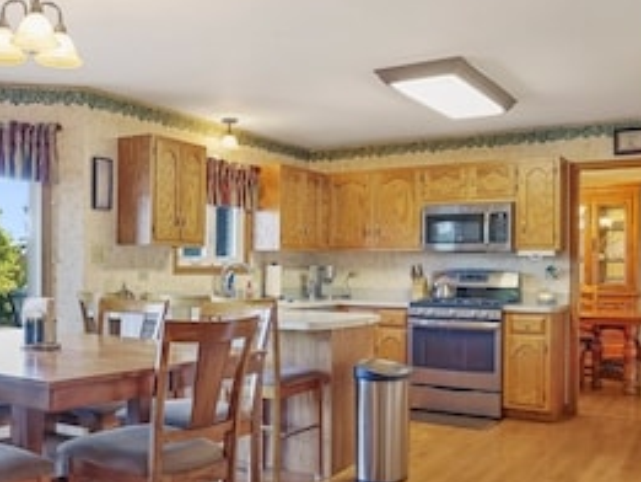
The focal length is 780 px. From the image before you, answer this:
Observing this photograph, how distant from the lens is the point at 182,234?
5.37 m

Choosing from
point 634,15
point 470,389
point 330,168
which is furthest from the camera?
point 330,168

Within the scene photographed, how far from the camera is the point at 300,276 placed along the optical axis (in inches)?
298

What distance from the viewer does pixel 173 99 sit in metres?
5.41

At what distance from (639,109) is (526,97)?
3.30 ft

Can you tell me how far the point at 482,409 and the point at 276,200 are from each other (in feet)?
7.61

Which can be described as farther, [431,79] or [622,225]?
[622,225]

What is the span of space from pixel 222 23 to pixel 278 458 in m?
2.27

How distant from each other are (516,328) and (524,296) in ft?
2.33

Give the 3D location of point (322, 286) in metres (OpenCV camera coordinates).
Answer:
(-0.01, 0.44, 7.65)

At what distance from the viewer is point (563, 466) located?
482 cm

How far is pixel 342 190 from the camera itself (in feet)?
24.2

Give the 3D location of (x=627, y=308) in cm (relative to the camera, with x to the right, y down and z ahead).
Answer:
(295, 68, 831)

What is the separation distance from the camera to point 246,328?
7.81 ft

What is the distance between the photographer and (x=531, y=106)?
5.91 metres

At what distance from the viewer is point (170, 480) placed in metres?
2.29

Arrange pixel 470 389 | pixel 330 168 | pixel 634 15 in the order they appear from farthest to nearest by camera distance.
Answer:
1. pixel 330 168
2. pixel 470 389
3. pixel 634 15

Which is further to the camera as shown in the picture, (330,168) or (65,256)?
(330,168)

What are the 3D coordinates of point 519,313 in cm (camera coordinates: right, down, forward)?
(144, 55, 619)

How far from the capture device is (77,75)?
4627 mm

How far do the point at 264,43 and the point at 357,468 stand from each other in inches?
90.6

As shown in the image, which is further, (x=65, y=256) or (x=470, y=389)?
(x=470, y=389)

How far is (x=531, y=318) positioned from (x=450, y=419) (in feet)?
3.15
